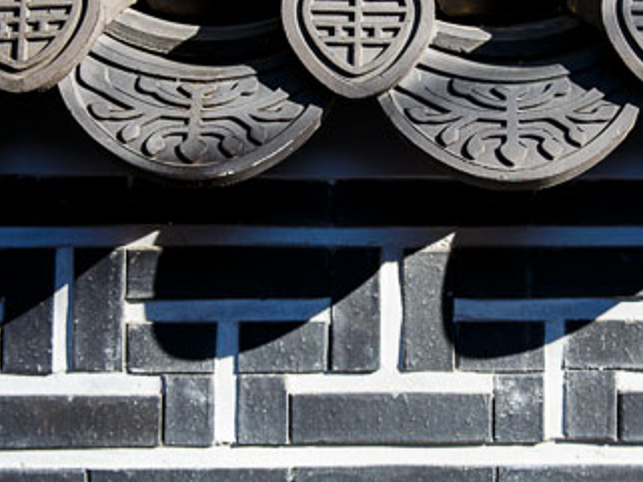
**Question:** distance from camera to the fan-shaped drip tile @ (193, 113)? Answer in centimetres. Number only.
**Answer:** 125.1

